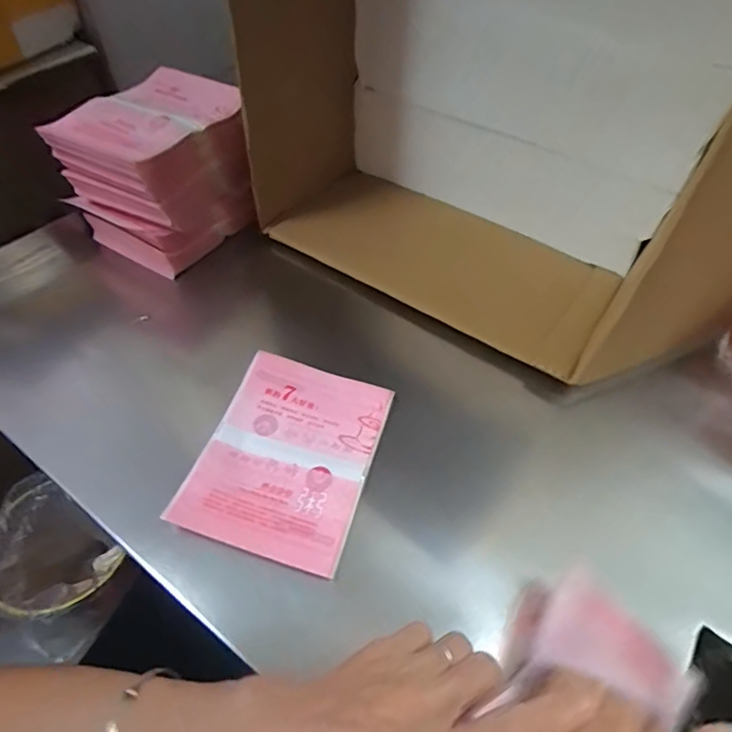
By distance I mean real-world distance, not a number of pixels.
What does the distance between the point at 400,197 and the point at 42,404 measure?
2.472 ft

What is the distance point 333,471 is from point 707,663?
0.30m

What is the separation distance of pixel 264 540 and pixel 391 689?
0.436 feet

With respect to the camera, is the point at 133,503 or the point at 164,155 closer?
the point at 164,155

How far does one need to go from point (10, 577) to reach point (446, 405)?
671 millimetres

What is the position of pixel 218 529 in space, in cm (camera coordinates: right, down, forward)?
(-10.3, 11.3, 35.1)

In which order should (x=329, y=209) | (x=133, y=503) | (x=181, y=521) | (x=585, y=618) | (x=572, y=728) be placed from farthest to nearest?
(x=133, y=503) > (x=329, y=209) > (x=181, y=521) > (x=585, y=618) > (x=572, y=728)

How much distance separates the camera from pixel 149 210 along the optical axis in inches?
18.69

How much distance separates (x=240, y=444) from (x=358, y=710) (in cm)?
20.8

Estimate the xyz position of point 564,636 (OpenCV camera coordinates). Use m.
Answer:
(0.111, 0.152, 0.284)

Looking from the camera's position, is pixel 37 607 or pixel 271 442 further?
pixel 37 607

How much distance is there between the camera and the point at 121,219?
0.51m

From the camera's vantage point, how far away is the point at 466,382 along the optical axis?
0.69m

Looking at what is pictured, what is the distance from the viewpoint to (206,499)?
362mm

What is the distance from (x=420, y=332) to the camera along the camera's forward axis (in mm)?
643

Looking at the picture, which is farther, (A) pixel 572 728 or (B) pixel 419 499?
(B) pixel 419 499

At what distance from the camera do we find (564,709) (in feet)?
0.80

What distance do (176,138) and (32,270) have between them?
8.19 inches

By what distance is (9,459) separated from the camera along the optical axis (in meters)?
0.85

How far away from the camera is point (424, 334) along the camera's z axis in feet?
2.11

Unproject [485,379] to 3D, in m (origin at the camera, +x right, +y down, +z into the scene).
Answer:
(0.160, 0.018, 0.676)

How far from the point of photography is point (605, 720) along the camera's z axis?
24.2 cm

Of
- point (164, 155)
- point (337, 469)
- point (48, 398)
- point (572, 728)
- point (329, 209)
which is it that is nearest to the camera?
point (572, 728)
